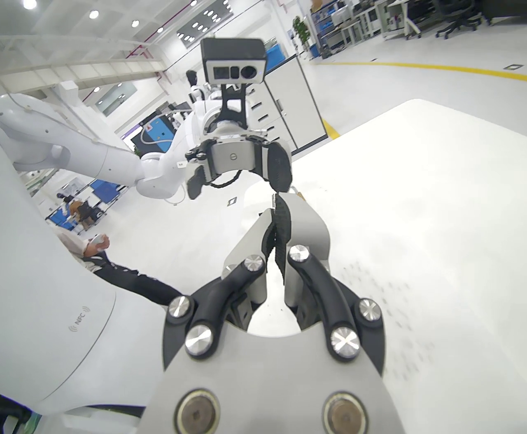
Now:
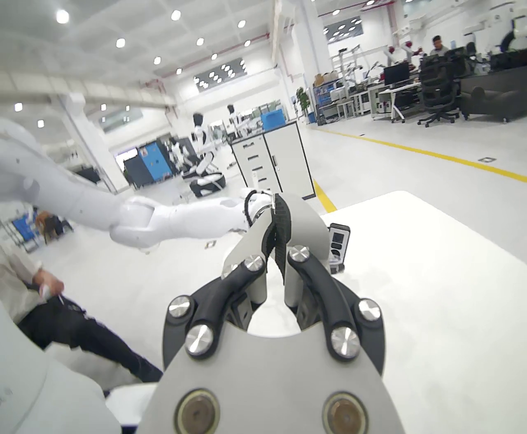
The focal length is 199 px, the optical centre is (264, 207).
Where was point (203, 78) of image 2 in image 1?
[187, 32]
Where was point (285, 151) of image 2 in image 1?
[290, 93]
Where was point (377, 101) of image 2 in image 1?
[387, 17]
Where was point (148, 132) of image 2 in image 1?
[146, 105]
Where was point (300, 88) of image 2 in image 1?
[297, 18]
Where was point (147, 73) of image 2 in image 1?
[129, 41]
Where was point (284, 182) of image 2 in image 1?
[293, 128]
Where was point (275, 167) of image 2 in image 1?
[281, 112]
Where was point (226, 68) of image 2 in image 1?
[209, 13]
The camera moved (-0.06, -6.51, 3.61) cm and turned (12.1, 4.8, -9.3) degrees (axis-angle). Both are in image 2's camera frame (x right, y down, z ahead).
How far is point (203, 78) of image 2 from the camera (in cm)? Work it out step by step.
In image 1: (187, 32)
Lens distortion: too large to triangulate
Estimated depth: about 618.9 cm
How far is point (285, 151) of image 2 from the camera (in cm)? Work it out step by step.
In image 1: (290, 93)
Lens distortion: small
Corrected for the turn = (290, 93) rotated by (-12.1, -4.8, 9.3) degrees = (285, 148)
Disparity in y = 148 - 151 = -3 px, too small to triangulate
Estimated depth: about 222.5 cm
